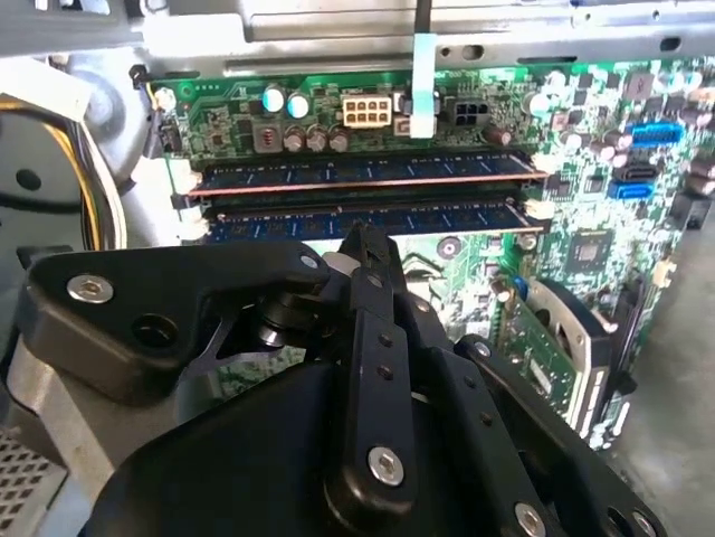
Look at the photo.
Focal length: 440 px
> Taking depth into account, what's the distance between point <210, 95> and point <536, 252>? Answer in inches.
6.6 in
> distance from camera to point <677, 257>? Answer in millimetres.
224 mm
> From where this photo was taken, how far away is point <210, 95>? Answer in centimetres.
17.5 cm
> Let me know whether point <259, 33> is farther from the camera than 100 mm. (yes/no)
yes
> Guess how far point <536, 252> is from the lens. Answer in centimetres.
22.0 cm
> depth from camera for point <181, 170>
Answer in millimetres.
188 mm
